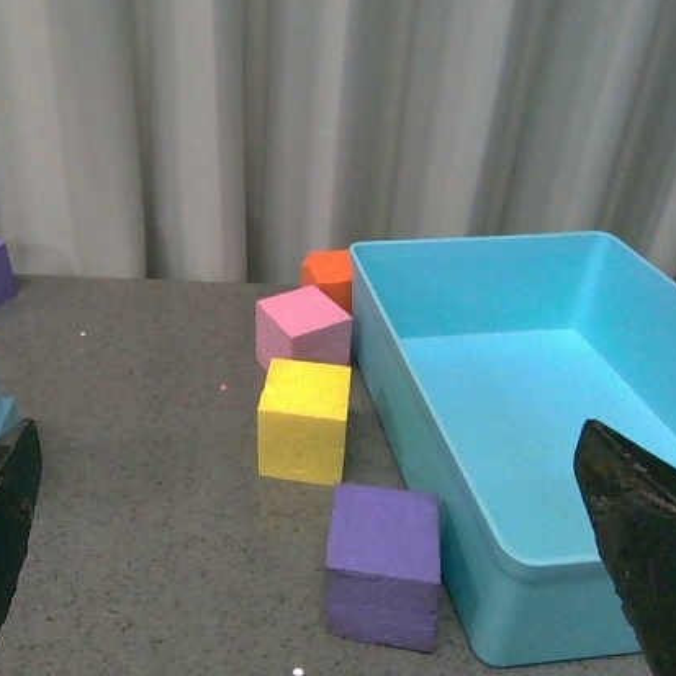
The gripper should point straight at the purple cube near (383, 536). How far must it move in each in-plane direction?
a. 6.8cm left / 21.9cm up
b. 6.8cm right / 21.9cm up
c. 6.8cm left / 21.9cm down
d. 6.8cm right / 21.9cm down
d. 6.8cm right / 21.9cm down
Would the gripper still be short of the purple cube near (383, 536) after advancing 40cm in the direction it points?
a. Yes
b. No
b. No
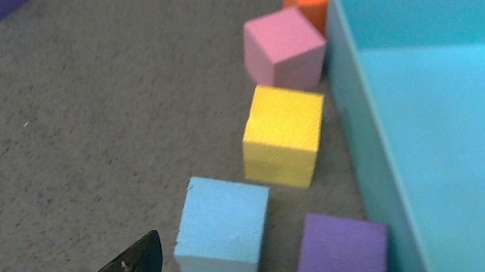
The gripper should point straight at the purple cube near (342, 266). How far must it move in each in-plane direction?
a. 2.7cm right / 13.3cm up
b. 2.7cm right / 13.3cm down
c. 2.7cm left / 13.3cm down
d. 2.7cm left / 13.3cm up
b. 2.7cm right / 13.3cm down
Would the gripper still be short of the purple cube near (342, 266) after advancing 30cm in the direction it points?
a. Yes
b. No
b. No
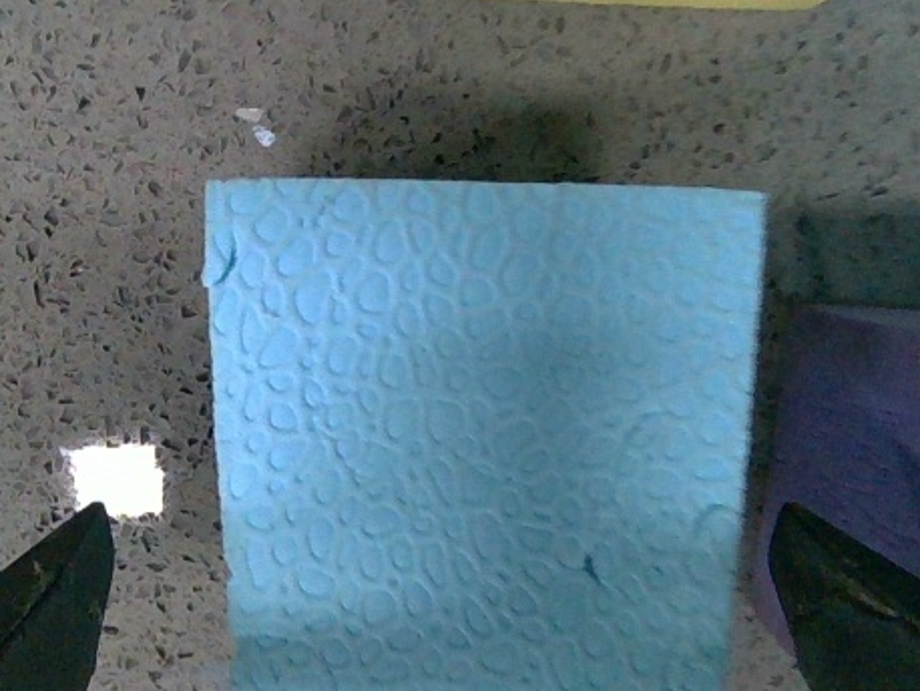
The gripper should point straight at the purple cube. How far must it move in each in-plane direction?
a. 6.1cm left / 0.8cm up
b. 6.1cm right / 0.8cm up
b. 6.1cm right / 0.8cm up
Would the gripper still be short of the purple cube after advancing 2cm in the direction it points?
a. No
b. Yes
a. No
